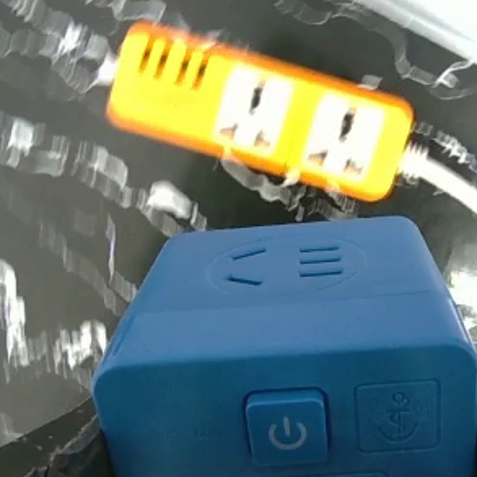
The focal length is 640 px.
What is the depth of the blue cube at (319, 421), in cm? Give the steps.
Real size ≈ 6.0 cm
Edge pixels: (106, 435), (476, 411)
Size in the image = √((476 − 106)² + (435 − 411)²) = 371 px
Distance from the camera = focal length × real size / size in the image = 640 × 6.0 / 371 = 10.4 cm
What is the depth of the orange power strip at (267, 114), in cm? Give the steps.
Real size ≈ 15.5 cm
Edge pixels: (118, 70), (400, 154)
Size in the image = √((400 − 118)² + (154 − 70)²) = 294 px
Distance from the camera = focal length × real size / size in the image = 640 × 15.5 / 294 = 33.7 cm
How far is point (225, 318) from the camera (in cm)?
10.5
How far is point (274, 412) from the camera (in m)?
0.095
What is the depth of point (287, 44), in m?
0.352
